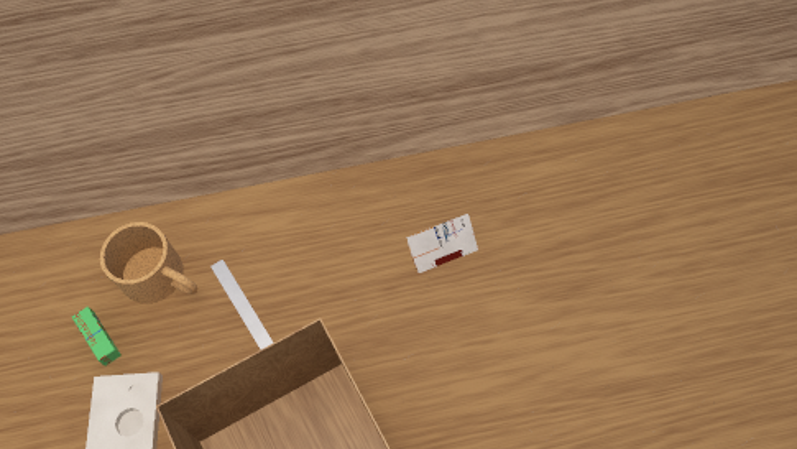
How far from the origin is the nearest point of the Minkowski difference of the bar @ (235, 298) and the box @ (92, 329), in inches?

5.2

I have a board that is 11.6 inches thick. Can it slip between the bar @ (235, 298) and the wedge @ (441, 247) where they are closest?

no

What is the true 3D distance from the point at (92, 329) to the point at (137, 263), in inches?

3.7

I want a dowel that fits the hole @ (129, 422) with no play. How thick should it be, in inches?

1.2

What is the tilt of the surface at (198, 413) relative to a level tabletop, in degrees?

90

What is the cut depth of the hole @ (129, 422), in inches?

0.4

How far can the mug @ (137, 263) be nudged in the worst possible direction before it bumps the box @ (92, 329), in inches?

1.5

